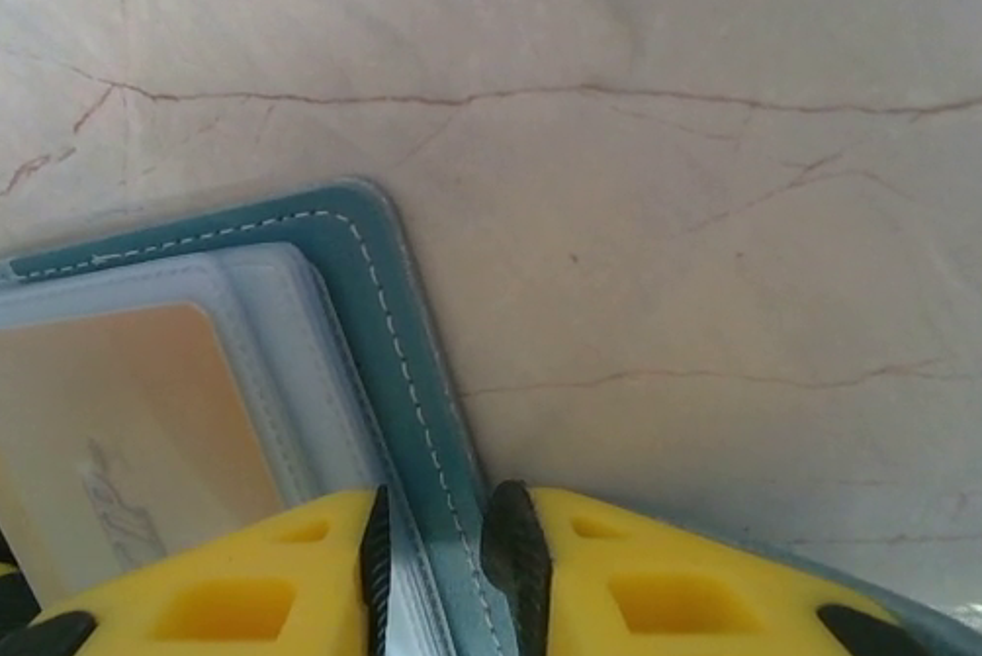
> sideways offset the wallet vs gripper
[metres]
left by 0.038
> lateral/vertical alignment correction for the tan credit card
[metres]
left by 0.048 / up by 0.002
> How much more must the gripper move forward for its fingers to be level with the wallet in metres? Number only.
0.013
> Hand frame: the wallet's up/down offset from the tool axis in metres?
up by 0.011
